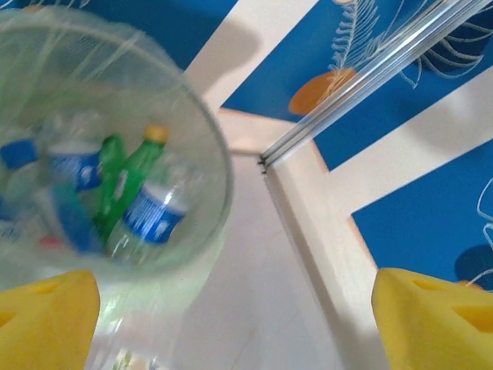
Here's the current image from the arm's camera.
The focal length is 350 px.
**How far must you still advance to be level with the green bottle at column 137, row 168? In m, please.**
The green bottle at column 137, row 168: 0.285 m.

**sideways offset the bin at column 211, row 160 vs gripper
In m, please.**
About 0.023 m to the left, I think.

**Is the green bottle at column 137, row 168 left or right of the robot hand?**
I'd say left.

**Compute the distance along the gripper's forward axis from the finger tips to the blue-labelled bottle at column 152, row 217. In m, please.**
About 0.213 m, forward only.

**How far from the camera would you say the bin at column 211, row 160 is? In m, please.**
Depth: 0.385 m.

**Left or right of the gripper: the blue-labelled bottle at column 152, row 217?**
That's left.

